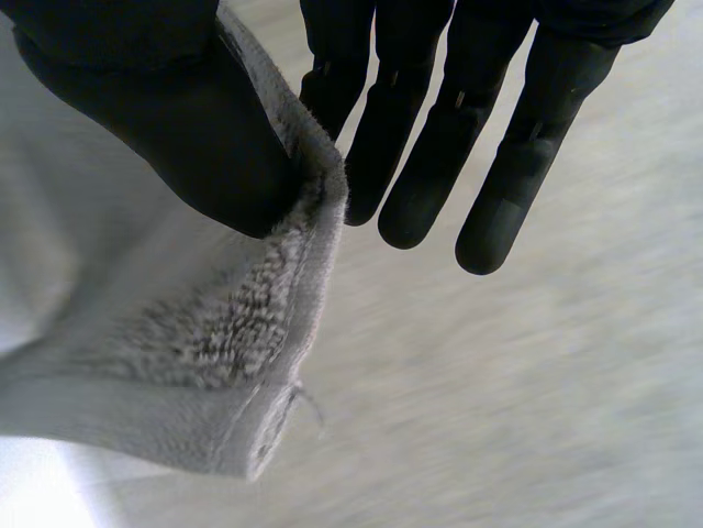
- distance camera pixel 335,475
[meters]
- 0.515 meters
- Please tell me the depth of pixel 288,61 as seen from the camera. [meters]
- 0.519 meters
- I'm trying to figure out if pixel 103,499 or pixel 674,215 is closer to the camera. Which?
- pixel 103,499
- Does pixel 424,255 fall at a range of less than 0.4 meters from the camera?
- no
- Please report the distance between the lens and pixel 615,235. [meters]
- 0.559 meters
- How far away does pixel 553,430 sit from the point where this was shot in meters?
- 0.545 meters
- What is the distance between pixel 553,430 and pixel 674,215, measured point to point in meters?
- 0.327 meters
